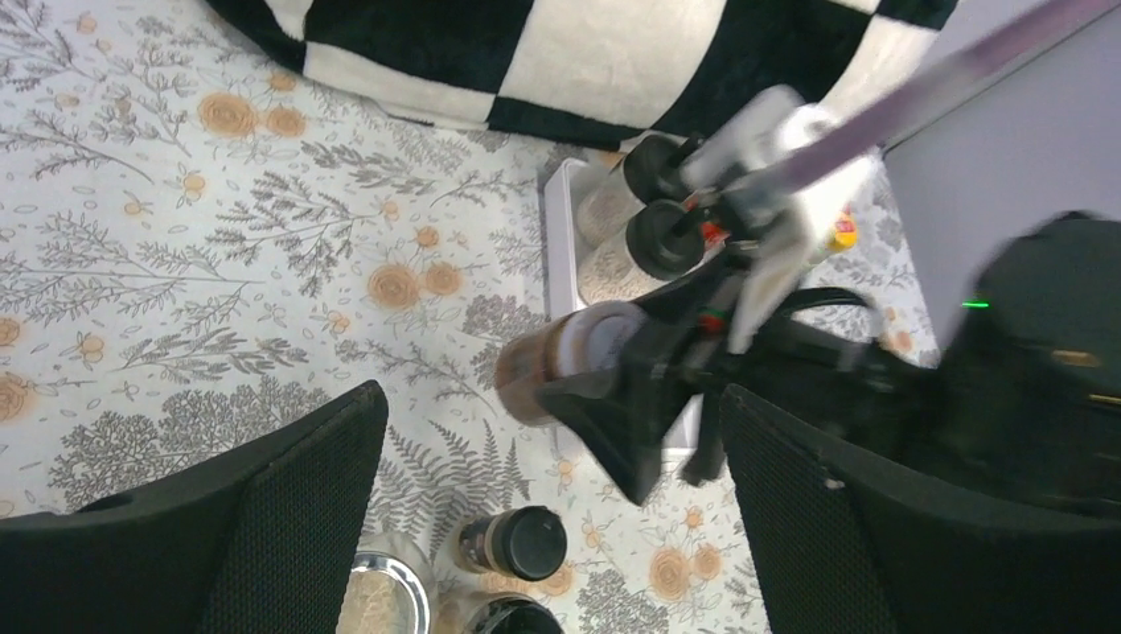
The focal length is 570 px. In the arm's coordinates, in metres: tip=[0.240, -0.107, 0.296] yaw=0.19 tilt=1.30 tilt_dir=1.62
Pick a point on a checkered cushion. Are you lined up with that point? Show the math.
Checkered cushion: pixel (578, 71)
Spot straight below the gripper: (372, 497)
Gap right in the image ≈ 0.101 m
Gap up in the image ≈ 0.327 m
Image right, in the arm's axes = (cos(yaw), sin(yaw)) = (cos(0.19), sin(0.19)) = (0.982, 0.189)
Image up, in the arm's axes = (-sin(yaw), cos(yaw)) = (-0.189, 0.982)
Move = gap right * image right + gap up * image up = 0.101 * (0.982, 0.189) + 0.327 * (-0.189, 0.982) = (0.037, 0.340) m
Target = tip + move = (0.240, -0.107) + (0.037, 0.340) = (0.277, 0.233) m
Length of the move = sqrt(0.037^2 + 0.340^2) = 0.342 m
Lined up (within 0.02 m)? 0.342 >= 0.02, so no
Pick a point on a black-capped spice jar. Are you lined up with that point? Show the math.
Black-capped spice jar: pixel (512, 544)
Spot straight below the gripper: (372, 497)
Gap right in the image ≈ 0.062 m
Gap up in the image ≈ -0.031 m
Image right, in the arm's axes = (cos(yaw), sin(yaw)) = (cos(0.19), sin(0.19)) = (0.982, 0.189)
Image up, in the arm's axes = (-sin(yaw), cos(yaw)) = (-0.189, 0.982)
Move = gap right * image right + gap up * image up = 0.062 * (0.982, 0.189) + (-0.031) * (-0.189, 0.982) = (0.067, -0.019) m
Target = tip + move = (0.240, -0.107) + (0.067, -0.019) = (0.307, -0.126) m
Length of the move = sqrt(0.067^2 + (-0.019)^2) = 0.070 m
Lined up (within 0.02 m)? 0.070 >= 0.02, so no
